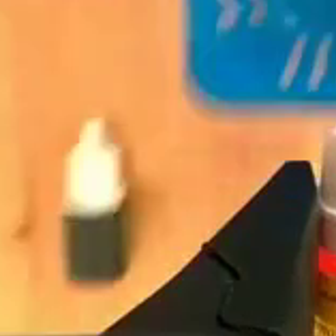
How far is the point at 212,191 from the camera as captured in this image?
0.222m

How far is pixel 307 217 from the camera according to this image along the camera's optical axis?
0.084 metres

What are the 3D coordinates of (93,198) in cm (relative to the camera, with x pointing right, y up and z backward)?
(-2.1, -0.8, -21.6)

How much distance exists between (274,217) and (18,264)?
17.4 centimetres

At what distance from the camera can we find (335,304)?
94 millimetres

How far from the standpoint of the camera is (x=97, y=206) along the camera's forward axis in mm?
217

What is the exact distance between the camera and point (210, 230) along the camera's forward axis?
0.740 feet

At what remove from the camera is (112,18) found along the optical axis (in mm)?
218

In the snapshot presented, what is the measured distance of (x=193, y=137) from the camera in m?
0.220

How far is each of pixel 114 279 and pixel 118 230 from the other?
15 millimetres

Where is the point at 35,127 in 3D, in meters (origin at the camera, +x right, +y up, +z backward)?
(-0.040, 0.014, -0.233)

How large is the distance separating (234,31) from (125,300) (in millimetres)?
95

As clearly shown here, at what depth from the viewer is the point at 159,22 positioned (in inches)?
8.42

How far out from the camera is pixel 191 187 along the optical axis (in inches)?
8.82

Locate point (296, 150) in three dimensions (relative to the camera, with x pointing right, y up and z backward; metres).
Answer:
(0.039, 0.005, -0.212)
